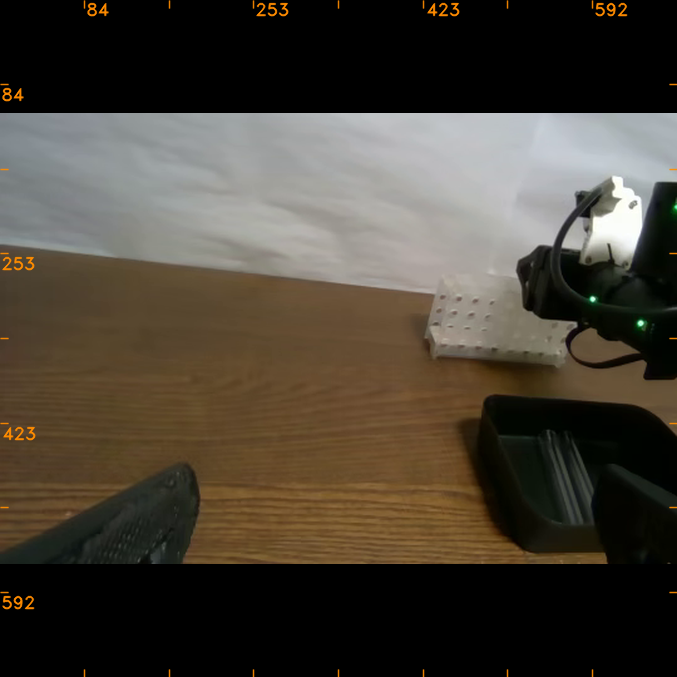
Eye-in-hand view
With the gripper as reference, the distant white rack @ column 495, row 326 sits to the right.
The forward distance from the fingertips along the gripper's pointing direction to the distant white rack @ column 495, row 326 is 39.2 cm.
